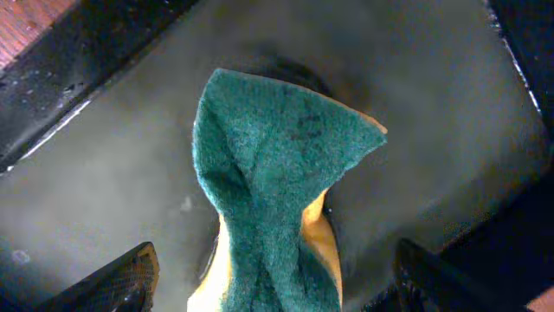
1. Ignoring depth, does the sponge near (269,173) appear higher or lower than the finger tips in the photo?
higher
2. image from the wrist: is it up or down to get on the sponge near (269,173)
up
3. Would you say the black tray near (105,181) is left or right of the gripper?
left
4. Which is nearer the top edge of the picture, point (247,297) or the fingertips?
the fingertips
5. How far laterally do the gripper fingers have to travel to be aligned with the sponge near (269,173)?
0.2 centimeters to the left
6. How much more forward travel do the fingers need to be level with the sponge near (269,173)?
2.1 centimeters
